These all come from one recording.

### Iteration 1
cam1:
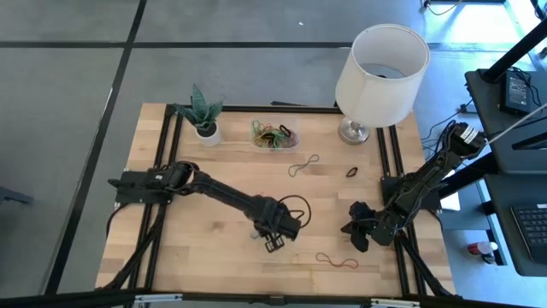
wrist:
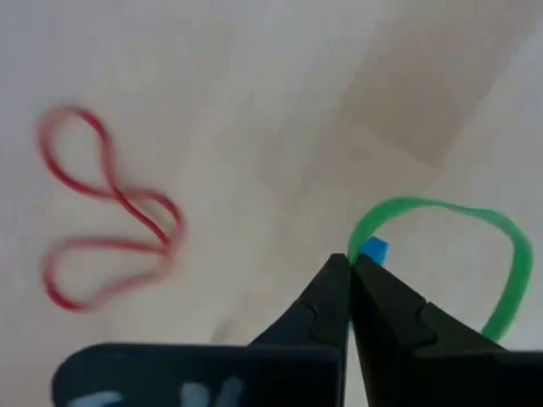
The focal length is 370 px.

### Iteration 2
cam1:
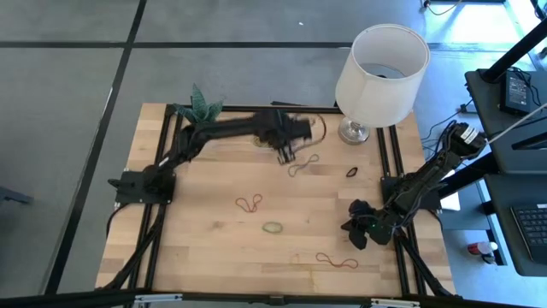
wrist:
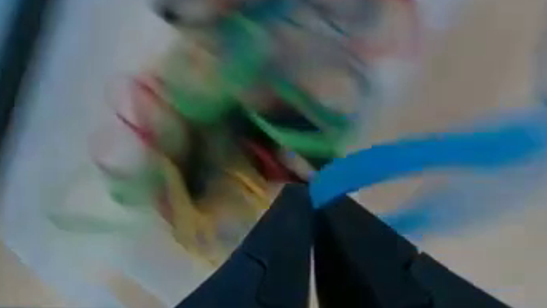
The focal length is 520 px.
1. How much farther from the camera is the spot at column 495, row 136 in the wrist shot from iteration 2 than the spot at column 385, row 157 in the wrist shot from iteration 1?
93 mm.
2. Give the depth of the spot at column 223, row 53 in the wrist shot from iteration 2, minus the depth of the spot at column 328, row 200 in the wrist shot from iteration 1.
119 mm.
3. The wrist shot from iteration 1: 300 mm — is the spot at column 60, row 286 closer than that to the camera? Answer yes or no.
Yes.
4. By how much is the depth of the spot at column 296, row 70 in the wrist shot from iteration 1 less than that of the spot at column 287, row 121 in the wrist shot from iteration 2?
129 mm.
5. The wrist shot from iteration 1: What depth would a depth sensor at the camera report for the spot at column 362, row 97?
136 mm.
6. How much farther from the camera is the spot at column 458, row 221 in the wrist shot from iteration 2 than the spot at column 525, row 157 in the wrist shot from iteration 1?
115 mm.
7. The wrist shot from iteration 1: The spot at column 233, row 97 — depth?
144 mm.
